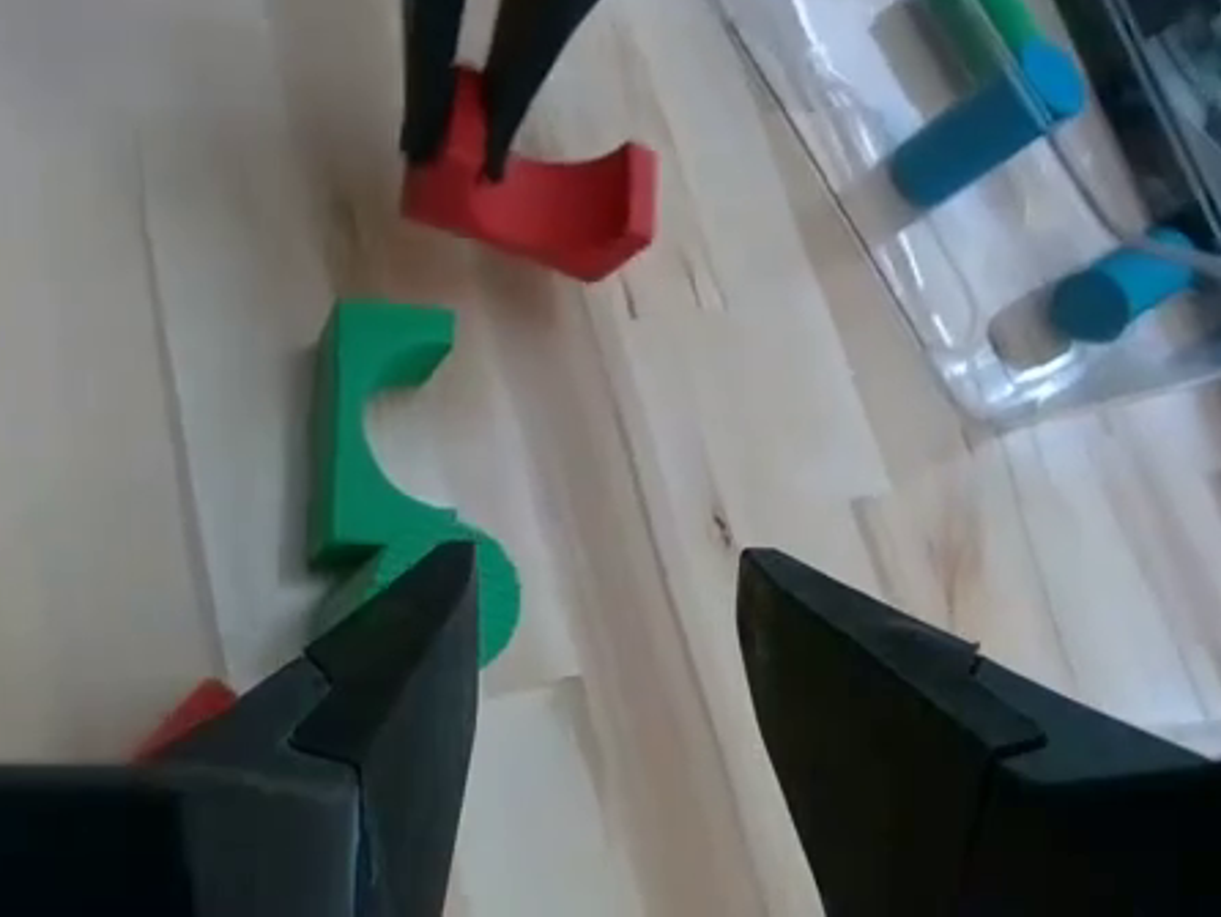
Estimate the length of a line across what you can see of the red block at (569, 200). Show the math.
True size ≈ 5.7 cm
Edges: (447, 146), (649, 237)
Size in pixels = sqrt((649 - 447)^2 + (237 - 146)^2) = 222 px
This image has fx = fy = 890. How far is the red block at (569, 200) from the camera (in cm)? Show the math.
Depth = focal length * true size / size in pixels = 890 * 5.7 / 222 = 22.9 cm
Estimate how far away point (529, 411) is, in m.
0.254
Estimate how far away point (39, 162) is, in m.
0.221
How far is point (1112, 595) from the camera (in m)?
0.329
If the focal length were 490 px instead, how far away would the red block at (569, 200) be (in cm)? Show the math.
Depth = focal length * true size / size in pixels = 490 * 5.7 / 222 = 12.6 cm
